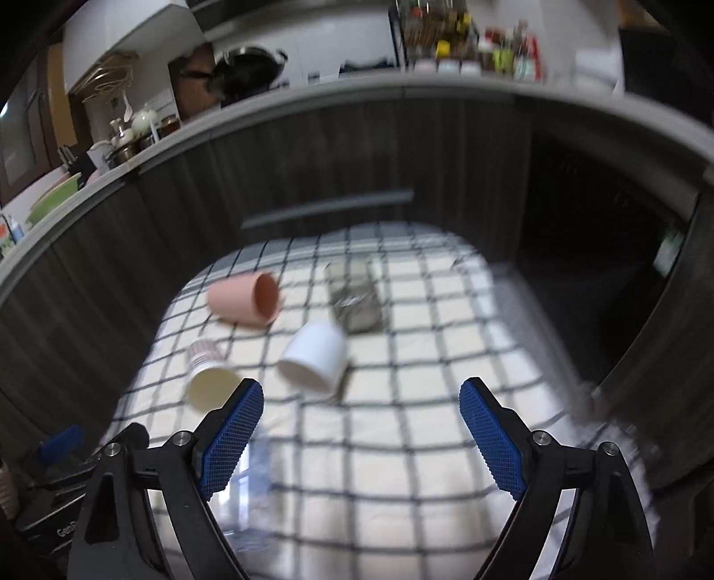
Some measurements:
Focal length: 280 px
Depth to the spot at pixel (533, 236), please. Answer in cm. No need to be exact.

80

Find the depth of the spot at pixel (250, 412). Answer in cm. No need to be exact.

10

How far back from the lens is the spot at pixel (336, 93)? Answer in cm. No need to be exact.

60

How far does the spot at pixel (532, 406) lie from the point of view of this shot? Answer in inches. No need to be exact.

9

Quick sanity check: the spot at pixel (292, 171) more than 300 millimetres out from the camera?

yes

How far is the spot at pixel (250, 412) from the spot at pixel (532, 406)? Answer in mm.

275

